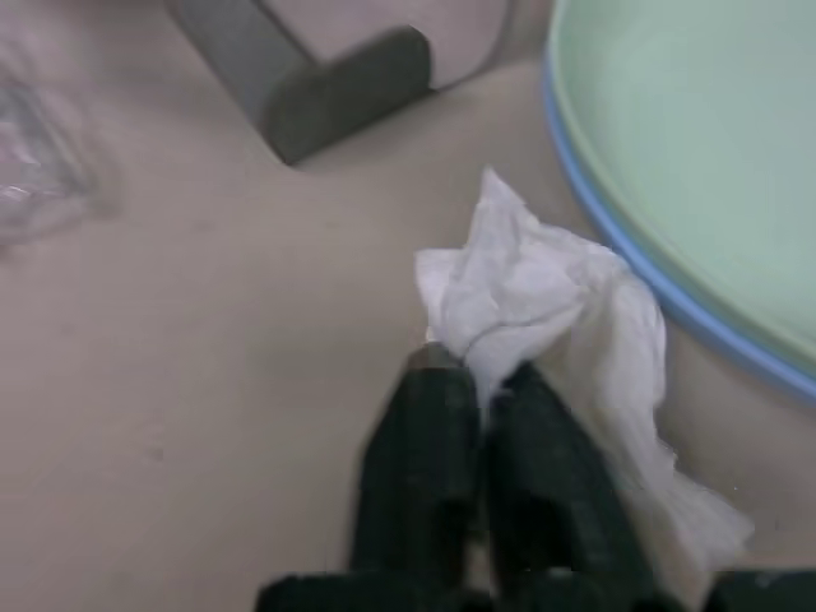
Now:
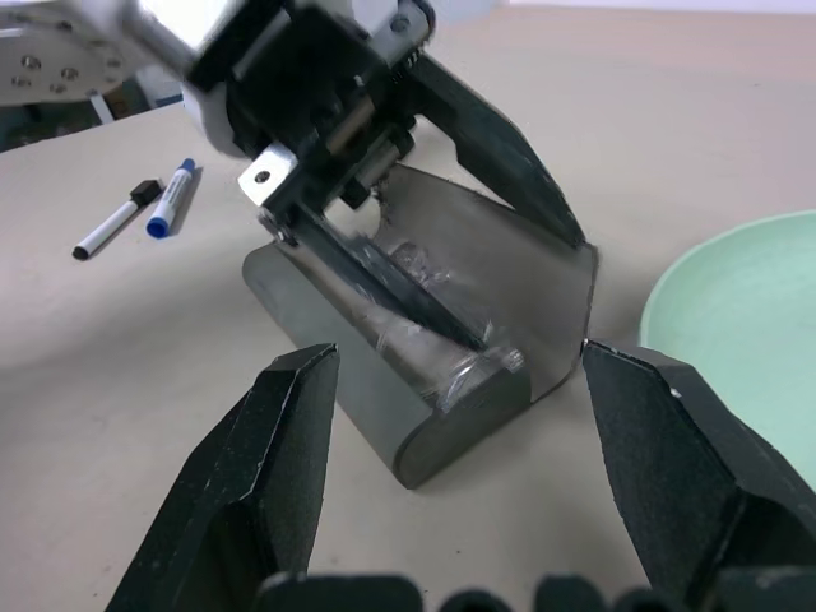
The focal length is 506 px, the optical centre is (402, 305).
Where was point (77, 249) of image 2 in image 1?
out of view
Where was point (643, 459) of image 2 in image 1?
on the gripper
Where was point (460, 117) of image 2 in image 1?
out of view
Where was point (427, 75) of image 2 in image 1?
out of view
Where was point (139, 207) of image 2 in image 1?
out of view
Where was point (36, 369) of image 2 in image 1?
out of view
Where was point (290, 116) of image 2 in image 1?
out of view
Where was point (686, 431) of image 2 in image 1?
on the gripper
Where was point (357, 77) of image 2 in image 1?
out of view
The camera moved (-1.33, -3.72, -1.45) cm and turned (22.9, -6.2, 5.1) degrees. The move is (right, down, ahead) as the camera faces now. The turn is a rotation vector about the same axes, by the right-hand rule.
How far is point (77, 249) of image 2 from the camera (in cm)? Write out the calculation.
Same point in image 1: out of view, so can't triangulate
Depth ~ 34.1 cm
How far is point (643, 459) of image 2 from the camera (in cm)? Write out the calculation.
Same point in image 1: it moves with the camera, so can't triangulate
Depth ~ 7.8 cm
